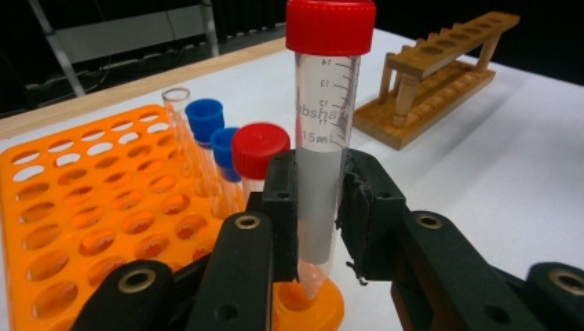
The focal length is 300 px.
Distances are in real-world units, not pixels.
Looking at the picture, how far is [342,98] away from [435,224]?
37 mm

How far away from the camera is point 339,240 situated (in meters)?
0.220

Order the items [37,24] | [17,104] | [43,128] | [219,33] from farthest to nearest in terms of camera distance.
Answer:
[219,33] → [37,24] → [17,104] → [43,128]

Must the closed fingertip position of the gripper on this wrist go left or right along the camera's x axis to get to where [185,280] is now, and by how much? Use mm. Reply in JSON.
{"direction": "left", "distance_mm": 35}

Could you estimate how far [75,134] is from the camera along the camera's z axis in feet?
0.773

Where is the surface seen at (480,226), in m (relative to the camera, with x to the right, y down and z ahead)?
(0.147, 0.048, 0.230)

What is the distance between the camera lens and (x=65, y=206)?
18.0 cm

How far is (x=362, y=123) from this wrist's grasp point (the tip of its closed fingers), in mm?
224

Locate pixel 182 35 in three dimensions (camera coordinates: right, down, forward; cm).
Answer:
(-60.5, -72.8, 165.9)

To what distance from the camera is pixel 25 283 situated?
14.2cm

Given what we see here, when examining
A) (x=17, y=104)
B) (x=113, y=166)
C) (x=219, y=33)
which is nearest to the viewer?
(x=113, y=166)

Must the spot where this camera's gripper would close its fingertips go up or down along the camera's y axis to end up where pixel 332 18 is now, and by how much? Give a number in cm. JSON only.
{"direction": "up", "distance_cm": 3.7}

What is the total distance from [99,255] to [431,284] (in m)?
0.162

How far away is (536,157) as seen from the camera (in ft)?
0.973

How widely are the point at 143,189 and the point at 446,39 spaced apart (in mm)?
312

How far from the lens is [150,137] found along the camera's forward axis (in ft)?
0.768

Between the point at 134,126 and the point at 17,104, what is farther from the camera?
the point at 17,104

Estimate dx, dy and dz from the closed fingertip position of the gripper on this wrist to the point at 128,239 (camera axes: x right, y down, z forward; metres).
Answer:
(-0.099, 0.034, 0.050)

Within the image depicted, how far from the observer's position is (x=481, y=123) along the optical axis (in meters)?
0.343

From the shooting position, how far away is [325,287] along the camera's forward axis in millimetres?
143

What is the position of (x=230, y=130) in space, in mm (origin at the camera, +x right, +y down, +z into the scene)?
(-25, -15, 125)

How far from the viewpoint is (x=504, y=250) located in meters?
0.214

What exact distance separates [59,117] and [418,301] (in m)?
0.452

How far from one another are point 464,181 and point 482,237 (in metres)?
0.062

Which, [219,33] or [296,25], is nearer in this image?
[296,25]

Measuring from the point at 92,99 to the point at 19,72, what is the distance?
1717 mm

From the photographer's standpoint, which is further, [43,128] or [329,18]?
[43,128]
